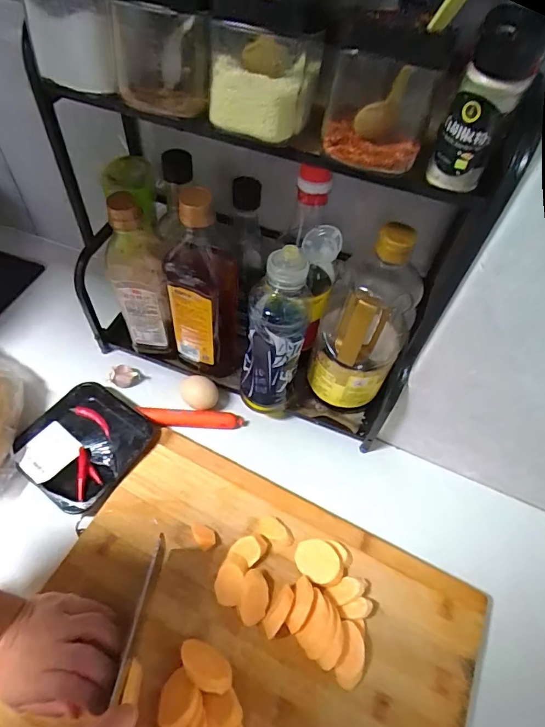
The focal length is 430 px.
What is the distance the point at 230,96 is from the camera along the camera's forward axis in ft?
1.039

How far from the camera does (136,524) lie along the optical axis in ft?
1.578

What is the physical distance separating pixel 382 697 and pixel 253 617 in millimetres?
140

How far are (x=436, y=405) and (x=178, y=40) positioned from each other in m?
0.412

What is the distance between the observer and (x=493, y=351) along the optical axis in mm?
370

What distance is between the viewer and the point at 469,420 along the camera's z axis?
465 millimetres

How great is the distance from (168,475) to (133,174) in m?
0.350

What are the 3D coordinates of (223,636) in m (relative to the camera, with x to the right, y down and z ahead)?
(-0.047, 0.266, 0.423)

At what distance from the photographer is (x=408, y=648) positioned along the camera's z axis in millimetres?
434

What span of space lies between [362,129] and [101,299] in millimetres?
517

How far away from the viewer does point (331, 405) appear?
0.581 meters

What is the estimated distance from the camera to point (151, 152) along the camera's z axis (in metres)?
0.565

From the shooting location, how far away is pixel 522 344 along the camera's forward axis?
348 mm

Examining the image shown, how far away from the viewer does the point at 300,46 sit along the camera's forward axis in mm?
312

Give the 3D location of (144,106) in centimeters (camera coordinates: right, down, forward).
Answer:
(-10.0, -20.1, 33.9)

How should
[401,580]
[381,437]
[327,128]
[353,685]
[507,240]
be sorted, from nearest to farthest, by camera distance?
[507,240], [327,128], [353,685], [401,580], [381,437]

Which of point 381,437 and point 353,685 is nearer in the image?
point 353,685

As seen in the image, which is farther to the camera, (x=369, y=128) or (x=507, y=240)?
(x=369, y=128)

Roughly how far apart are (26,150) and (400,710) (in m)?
0.972

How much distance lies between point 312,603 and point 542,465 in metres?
0.284

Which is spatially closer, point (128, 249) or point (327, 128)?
point (327, 128)

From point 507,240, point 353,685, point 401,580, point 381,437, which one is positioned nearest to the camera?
point 507,240

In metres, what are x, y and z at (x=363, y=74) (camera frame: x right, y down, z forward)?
(0.068, -0.215, 0.322)
